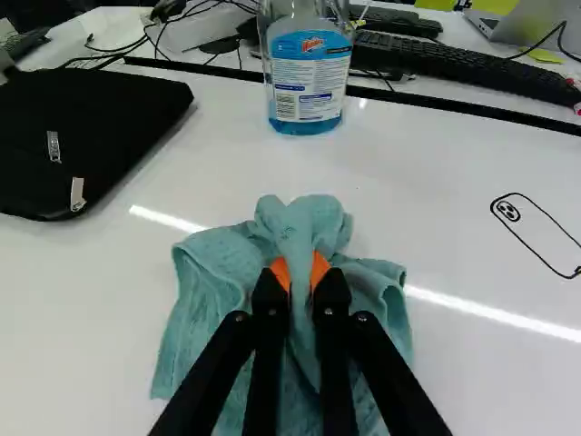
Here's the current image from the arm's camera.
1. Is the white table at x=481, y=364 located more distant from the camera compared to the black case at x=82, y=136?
No
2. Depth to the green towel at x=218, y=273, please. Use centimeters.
16.3 centimeters
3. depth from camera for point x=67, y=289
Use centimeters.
18.2 centimeters
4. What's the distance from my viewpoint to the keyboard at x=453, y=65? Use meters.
0.381 meters
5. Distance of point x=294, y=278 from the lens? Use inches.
5.3 inches
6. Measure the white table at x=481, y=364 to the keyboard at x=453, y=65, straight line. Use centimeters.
47.0 centimeters
